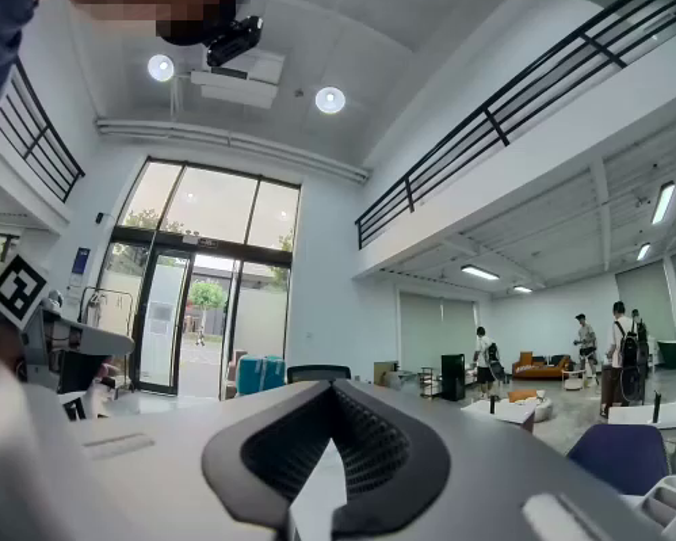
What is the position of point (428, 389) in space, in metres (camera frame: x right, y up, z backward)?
(1.923, -2.492, -3.704)

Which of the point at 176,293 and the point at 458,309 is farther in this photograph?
the point at 458,309

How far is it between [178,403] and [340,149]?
19.124ft

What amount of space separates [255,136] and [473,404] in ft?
18.12

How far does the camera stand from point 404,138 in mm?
3276

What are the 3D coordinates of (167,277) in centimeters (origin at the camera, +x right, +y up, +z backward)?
(-297.4, -8.8, -294.2)

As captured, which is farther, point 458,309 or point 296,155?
point 458,309

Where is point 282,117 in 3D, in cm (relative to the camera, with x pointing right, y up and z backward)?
(-118.7, 333.6, -379.7)

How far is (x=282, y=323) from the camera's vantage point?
136.35 inches

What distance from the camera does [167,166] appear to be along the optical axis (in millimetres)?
3364

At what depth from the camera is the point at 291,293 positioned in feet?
11.38

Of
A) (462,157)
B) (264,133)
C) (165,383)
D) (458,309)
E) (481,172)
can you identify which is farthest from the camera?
(458,309)

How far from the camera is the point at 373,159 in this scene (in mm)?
4034

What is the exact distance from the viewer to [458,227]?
6.738 feet

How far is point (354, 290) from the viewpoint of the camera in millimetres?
3921

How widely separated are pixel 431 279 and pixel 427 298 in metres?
0.47

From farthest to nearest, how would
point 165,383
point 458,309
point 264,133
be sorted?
point 458,309
point 264,133
point 165,383

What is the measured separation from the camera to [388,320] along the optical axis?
401.2 centimetres

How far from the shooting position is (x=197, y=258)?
322.3cm

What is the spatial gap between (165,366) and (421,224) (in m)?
4.39

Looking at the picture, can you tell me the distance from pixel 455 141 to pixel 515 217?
4.001 ft

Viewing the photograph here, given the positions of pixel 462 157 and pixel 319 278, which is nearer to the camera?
pixel 462 157

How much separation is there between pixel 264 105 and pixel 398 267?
4.02 m
